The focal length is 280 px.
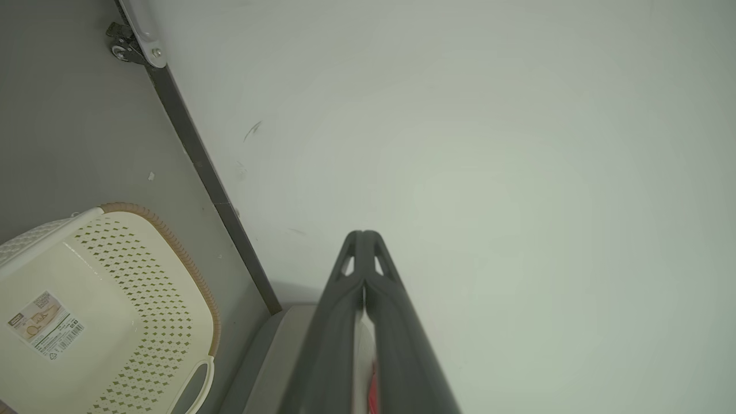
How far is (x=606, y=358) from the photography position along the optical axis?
808 mm

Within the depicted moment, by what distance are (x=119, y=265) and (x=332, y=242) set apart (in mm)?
430

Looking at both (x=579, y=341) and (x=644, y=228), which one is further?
(x=579, y=341)

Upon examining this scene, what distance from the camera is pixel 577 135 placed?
20.38 inches

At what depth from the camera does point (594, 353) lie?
0.803 m

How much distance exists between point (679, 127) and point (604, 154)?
0.129 meters

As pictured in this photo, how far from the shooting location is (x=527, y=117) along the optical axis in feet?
1.675

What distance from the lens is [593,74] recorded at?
45.8cm

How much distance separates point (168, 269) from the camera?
0.420 meters

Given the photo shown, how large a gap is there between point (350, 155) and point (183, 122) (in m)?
0.361

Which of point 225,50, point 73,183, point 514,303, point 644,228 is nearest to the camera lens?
point 73,183

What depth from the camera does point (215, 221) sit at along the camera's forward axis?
2.323 ft

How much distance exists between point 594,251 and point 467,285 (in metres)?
0.299

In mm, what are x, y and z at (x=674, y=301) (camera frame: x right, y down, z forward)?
(764, 254, 659)

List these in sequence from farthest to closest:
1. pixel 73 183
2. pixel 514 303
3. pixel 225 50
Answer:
pixel 514 303 → pixel 225 50 → pixel 73 183

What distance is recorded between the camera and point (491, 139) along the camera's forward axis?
0.543m

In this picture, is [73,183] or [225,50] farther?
[225,50]

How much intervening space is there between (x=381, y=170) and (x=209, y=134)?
37.6cm

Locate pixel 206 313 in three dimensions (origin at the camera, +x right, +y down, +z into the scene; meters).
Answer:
(-0.265, 0.185, 0.452)

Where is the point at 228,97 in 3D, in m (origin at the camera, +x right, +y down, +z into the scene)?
(-0.276, -0.202, 0.546)

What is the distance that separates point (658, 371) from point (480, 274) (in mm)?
691

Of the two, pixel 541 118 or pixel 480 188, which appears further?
pixel 480 188

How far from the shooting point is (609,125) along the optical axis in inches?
19.69
